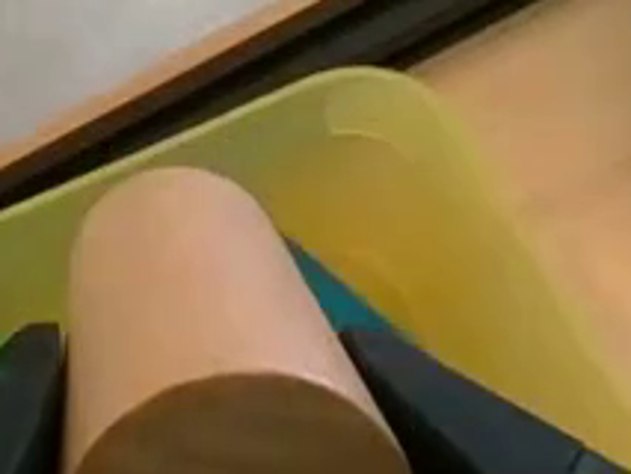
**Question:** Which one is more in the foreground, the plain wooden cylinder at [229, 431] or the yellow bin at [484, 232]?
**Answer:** The plain wooden cylinder is closer to the camera.

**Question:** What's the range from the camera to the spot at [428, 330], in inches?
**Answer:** It's roughly 8.3 in from the lens.

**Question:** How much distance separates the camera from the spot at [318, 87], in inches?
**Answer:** Close to 7.4 in.

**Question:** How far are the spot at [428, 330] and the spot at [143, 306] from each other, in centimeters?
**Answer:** roughly 12.8 cm

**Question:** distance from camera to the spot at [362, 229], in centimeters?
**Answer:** About 20.6 cm.

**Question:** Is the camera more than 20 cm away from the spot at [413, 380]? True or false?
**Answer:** false

